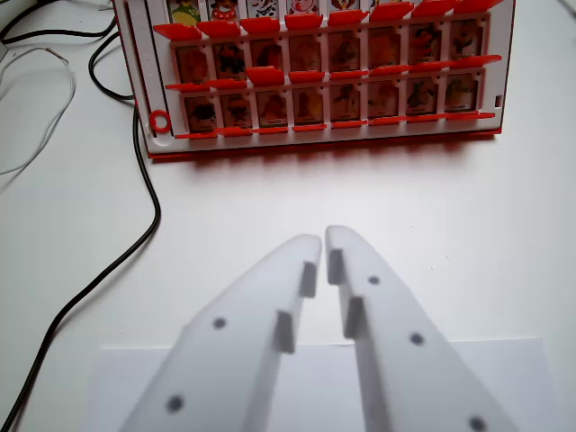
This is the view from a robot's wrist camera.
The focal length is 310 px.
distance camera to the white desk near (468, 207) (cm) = 24.3
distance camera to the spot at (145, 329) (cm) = 22.1
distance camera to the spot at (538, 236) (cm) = 22.6
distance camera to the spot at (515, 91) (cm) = 29.3
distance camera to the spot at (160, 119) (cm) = 27.7
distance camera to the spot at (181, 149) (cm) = 28.5
